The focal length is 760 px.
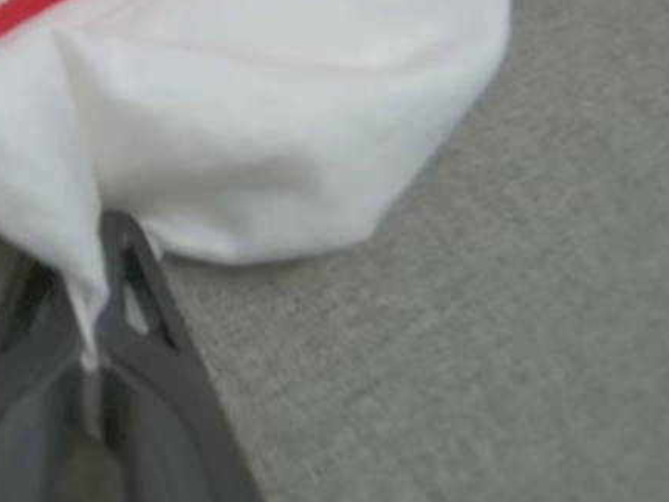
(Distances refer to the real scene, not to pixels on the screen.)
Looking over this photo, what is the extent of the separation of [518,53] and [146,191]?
0.087 meters

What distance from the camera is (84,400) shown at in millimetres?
75

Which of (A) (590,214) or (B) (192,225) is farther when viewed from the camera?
(A) (590,214)

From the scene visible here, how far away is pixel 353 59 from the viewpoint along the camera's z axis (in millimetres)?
109

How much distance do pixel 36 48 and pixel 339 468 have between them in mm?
64

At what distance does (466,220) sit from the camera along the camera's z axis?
12.9 centimetres

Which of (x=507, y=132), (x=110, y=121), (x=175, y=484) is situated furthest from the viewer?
(x=507, y=132)

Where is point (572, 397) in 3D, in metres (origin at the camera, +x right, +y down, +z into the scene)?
(0.033, 0.021, 0.127)

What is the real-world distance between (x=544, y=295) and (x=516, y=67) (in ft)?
0.145

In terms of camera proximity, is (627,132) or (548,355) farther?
(627,132)

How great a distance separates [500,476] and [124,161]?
0.217 ft

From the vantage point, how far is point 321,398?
0.340ft

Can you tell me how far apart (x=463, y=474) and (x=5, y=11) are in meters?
0.085

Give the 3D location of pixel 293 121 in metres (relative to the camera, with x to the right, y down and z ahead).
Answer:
(-0.005, -0.016, 0.096)

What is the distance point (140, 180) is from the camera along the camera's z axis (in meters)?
0.091

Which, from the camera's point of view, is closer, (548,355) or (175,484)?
(175,484)

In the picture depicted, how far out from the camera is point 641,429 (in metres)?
0.132

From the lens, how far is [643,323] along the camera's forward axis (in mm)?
142

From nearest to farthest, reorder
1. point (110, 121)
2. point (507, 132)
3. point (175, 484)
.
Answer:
1. point (175, 484)
2. point (110, 121)
3. point (507, 132)

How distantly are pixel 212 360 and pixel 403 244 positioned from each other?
37mm

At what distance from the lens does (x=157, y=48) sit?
0.091m

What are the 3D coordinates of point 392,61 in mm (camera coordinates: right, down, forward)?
(8, -27, 113)

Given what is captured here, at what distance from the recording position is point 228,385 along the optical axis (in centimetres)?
9.7
